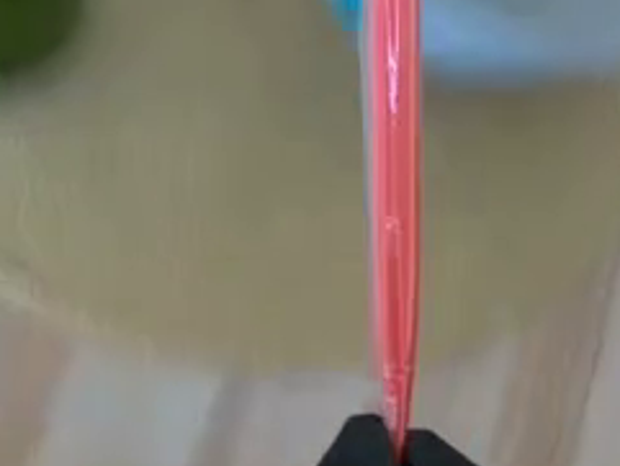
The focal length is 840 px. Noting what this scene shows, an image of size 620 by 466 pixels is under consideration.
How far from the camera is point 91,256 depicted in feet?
0.853

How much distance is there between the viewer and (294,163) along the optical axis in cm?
28.7

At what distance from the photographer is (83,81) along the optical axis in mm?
271

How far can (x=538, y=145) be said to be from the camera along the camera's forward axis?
0.320 meters

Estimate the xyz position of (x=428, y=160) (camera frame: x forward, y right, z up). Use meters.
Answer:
(0.304, 0.043, 0.025)

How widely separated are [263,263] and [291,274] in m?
0.010

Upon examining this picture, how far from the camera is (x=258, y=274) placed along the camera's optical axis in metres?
0.275

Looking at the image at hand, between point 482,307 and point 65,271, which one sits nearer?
point 65,271

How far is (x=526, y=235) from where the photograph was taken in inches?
12.24

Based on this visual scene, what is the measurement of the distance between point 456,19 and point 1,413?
176 mm

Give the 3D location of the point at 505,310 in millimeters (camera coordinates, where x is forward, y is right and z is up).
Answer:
(302, 72, -29)

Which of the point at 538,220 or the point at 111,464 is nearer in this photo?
the point at 111,464

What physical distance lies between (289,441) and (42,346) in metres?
0.083

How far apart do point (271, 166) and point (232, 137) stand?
1.6 centimetres

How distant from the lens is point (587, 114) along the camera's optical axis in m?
0.331

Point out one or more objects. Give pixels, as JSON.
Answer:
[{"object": "thin red straw", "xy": [394, 153]}]

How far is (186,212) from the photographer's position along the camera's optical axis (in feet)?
0.892

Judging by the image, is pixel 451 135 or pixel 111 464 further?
pixel 451 135
